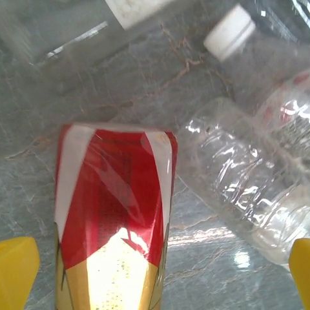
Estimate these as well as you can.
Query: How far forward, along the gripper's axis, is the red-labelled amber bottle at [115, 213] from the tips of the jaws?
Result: 3.3 centimetres.
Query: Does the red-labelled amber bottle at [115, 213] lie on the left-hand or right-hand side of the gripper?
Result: Left.
